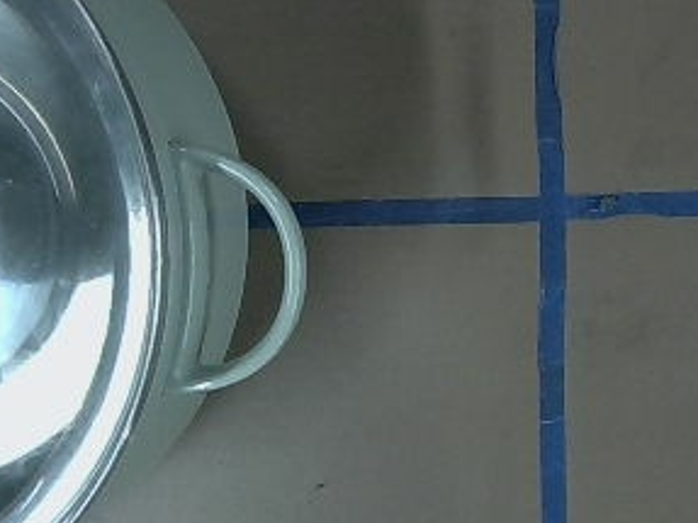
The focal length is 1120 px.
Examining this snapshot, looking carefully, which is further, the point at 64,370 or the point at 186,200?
the point at 64,370

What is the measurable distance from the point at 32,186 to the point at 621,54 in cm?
22.0

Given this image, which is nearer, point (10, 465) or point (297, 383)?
point (10, 465)

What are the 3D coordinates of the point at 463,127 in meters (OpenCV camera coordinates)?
(0.044, -0.051, 0.429)

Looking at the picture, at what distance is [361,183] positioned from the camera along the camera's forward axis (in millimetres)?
434

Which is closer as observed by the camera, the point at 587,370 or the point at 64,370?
the point at 64,370

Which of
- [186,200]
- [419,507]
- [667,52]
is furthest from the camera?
[419,507]

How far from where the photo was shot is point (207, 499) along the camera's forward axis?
1.489ft

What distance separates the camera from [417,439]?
1.457 feet

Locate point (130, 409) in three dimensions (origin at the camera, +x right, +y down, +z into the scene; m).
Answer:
(-0.060, 0.041, 0.315)

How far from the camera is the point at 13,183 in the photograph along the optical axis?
399 mm

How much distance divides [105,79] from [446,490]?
22.2 centimetres

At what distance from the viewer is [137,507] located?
17.97 inches

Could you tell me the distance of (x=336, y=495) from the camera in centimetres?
44.9

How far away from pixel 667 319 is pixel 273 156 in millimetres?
165

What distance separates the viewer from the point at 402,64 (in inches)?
16.85

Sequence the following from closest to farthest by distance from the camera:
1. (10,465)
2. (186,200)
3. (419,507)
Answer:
(186,200), (10,465), (419,507)

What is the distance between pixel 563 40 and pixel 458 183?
6.7 centimetres

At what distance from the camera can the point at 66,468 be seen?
32.2 cm

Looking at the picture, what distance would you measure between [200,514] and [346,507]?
0.059 m

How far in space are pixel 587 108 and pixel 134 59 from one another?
184 millimetres

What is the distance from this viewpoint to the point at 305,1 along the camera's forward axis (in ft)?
1.405

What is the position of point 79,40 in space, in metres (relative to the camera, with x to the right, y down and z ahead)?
(-0.073, -0.060, 0.308)
